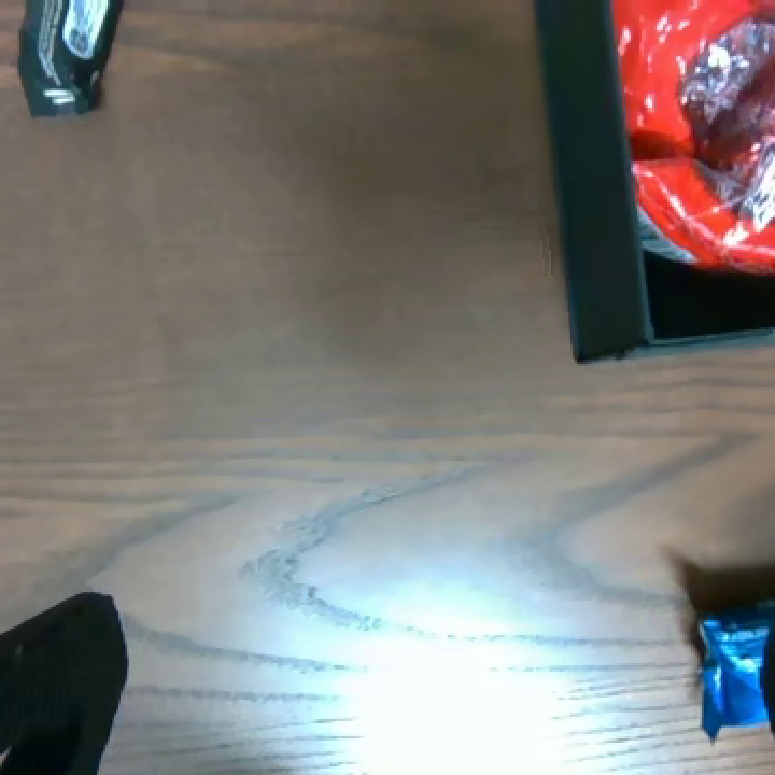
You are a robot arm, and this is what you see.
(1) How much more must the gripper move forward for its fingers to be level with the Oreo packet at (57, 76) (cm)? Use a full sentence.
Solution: Counting only the direction the gripper points, the Oreo packet at (57, 76) is ahead of the jaw tips by 22.8 cm.
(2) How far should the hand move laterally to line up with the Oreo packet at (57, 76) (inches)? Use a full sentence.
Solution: Measured left/right from the fingertips, the Oreo packet at (57, 76) sits 5.9 in to the left.
